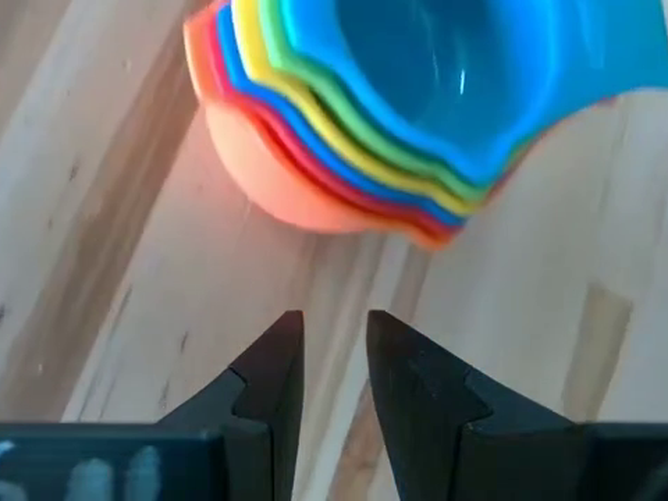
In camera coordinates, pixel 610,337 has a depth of 214 mm.
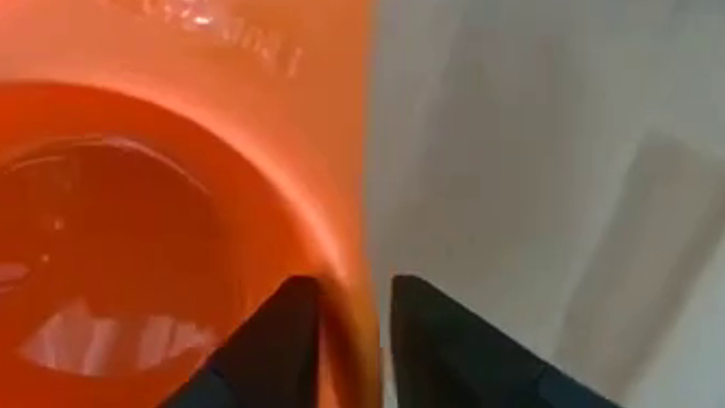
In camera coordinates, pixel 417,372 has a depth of 90 mm.
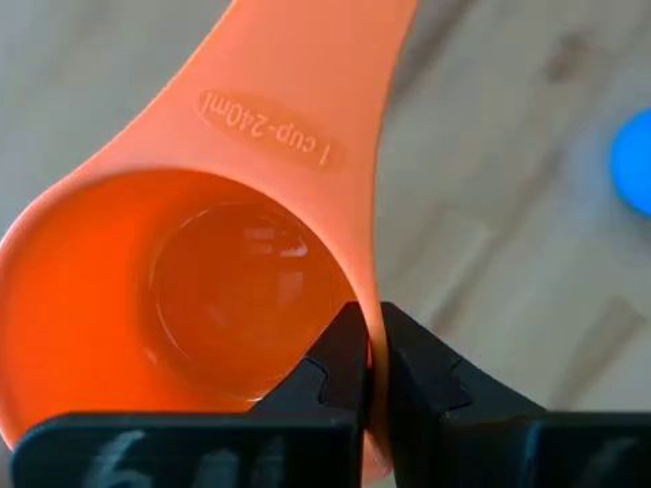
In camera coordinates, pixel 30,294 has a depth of 99 mm.
